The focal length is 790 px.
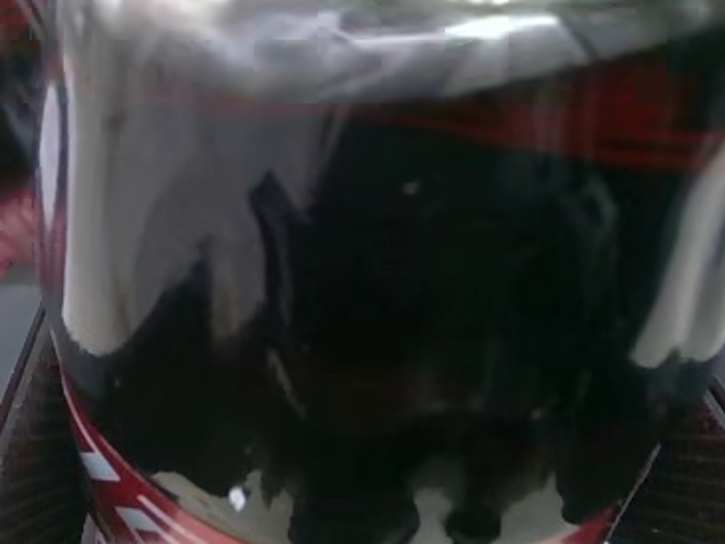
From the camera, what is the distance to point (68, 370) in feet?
0.201

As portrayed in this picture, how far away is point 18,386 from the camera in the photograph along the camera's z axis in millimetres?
63

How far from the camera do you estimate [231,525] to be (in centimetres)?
5.8

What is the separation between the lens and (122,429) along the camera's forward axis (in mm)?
59

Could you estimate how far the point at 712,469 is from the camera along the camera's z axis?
7.0 cm

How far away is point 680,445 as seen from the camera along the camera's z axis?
7.3 cm

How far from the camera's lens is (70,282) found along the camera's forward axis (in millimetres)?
56

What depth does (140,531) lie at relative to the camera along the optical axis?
0.209 feet
